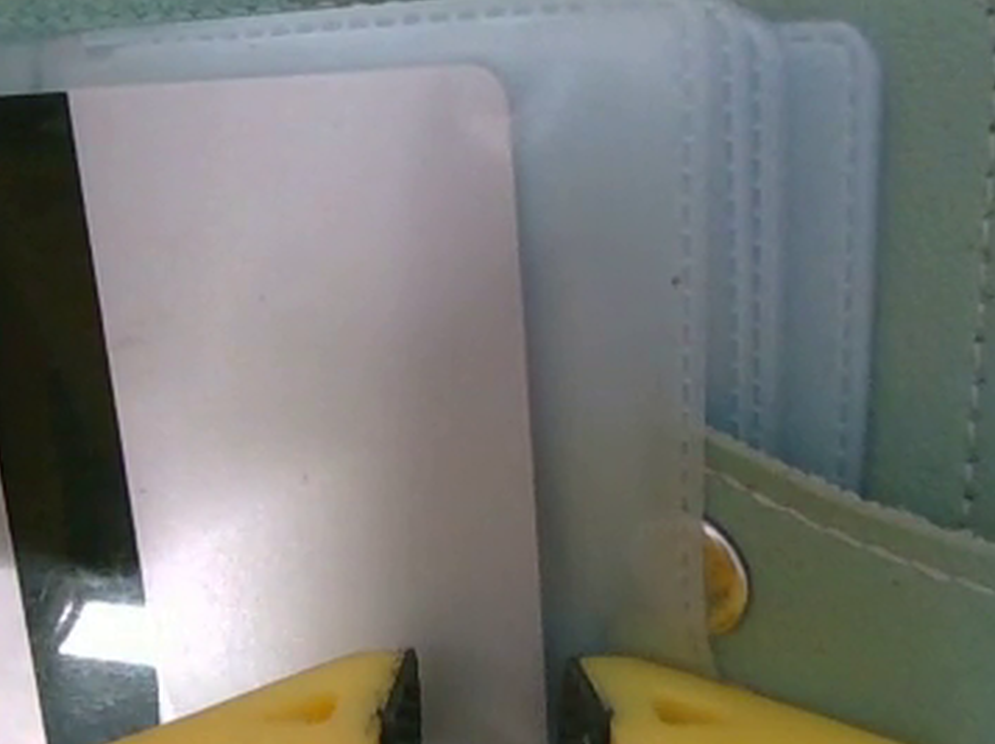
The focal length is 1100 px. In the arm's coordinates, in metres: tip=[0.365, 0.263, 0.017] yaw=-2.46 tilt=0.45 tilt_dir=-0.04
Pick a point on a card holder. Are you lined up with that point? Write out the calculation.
Card holder: at (940, 168)
Spot straight below the gripper: (501, 704)
Offset right in the picture ≈ 0.032 m
Offset up in the picture ≈ 0.046 m
Picture right, in the arm's axes = (cos(yaw), sin(yaw)) = (cos(-2.46), sin(-2.46)) = (-0.777, -0.630)
Picture up, in the arm's axes = (-sin(yaw), cos(yaw)) = (0.630, -0.777)
Move = offset right × picture right + offset up × picture up = 0.032 × (-0.777, -0.630) + 0.046 × (0.630, -0.777) = (0.004, -0.056) m
New position = tip + move = (0.365, 0.263) + (0.004, -0.056) = (0.369, 0.207) m
Length of the move = √(0.004² + (-0.056)²) = 0.056 m
Lined up (within 0.02 m)? 0.056 ≥ 0.02, so no
